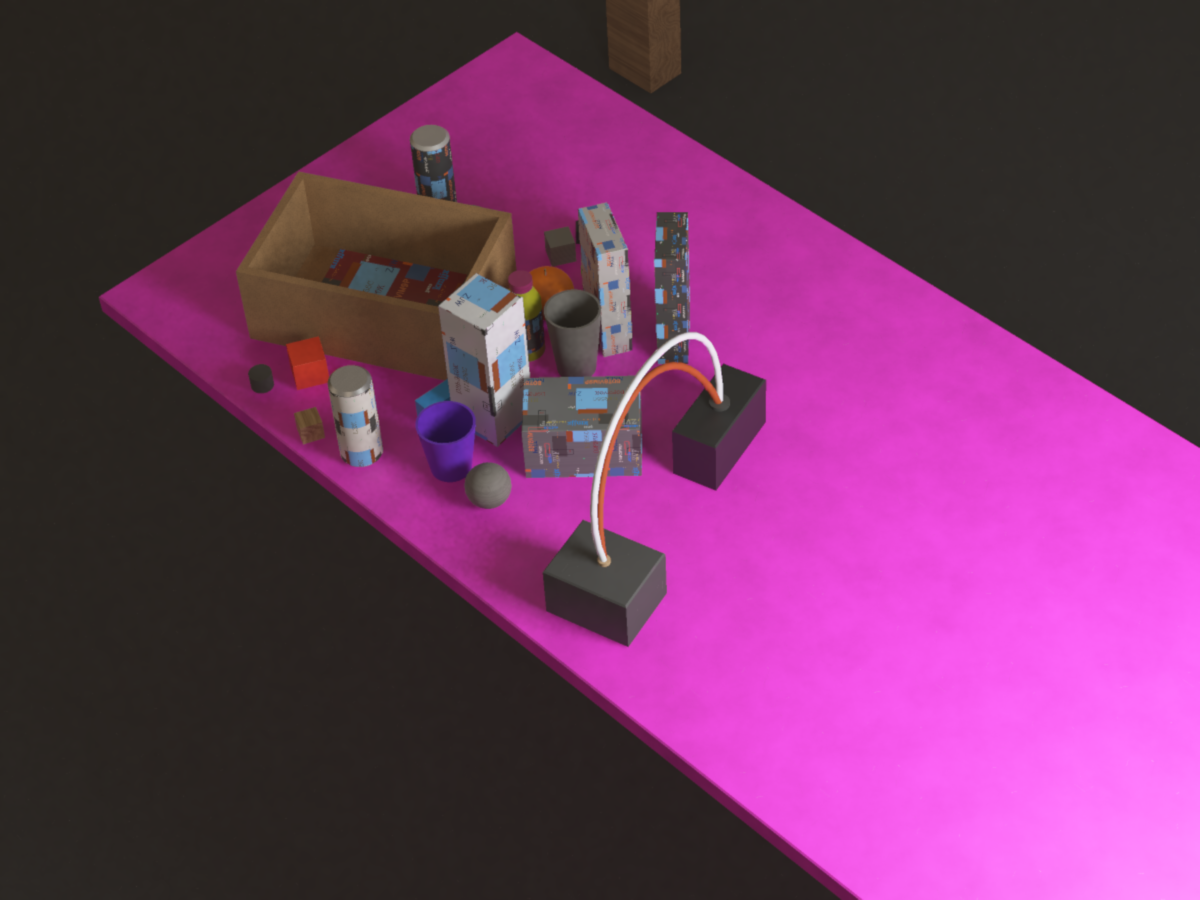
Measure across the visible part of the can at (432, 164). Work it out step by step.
Real size: about 10.0 cm
Opposite edges: (428, 125), (436, 198)
Size in the image = sqrt((436 - 428)^2 + (198 - 125)^2) = 73 px
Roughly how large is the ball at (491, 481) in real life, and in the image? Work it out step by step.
Real size: about 5.5 cm
Opposite edges: (471, 501), (504, 469)
Size in the image = sqrt((504 - 471)^2 + (501 - 469)^2) = 46 px
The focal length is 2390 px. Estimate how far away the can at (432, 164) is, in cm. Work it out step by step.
Depth = focal length * real size / size in the image = 2390 * 10.0 / 73 = 327.4 cm
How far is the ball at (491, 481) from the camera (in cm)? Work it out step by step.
Depth = focal length * real size / size in the image = 2390 * 5.5 / 46 = 285.8 cm
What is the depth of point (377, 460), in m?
2.962
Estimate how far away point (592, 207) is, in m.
3.000
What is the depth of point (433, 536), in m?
2.880
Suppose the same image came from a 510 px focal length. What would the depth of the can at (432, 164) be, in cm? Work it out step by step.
Depth = focal length * real size / size in the image = 510 * 10.0 / 73 = 69.9 cm
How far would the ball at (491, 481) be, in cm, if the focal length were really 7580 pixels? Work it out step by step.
Depth = focal length * real size / size in the image = 7580 * 5.5 / 46 = 906.3 cm
